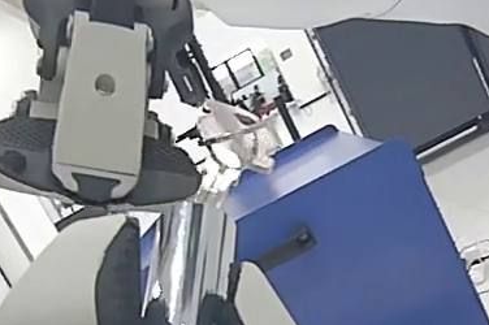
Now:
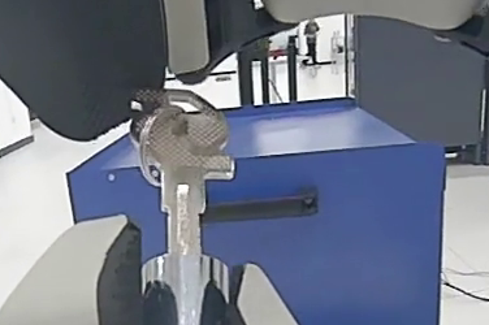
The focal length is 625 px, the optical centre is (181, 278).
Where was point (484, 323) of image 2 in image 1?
out of view
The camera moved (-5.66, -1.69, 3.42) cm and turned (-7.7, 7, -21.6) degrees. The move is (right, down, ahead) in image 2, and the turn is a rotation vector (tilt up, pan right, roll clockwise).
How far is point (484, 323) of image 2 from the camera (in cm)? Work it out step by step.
Match in image 1: out of view, so can't triangulate
Estimated depth: about 204.8 cm
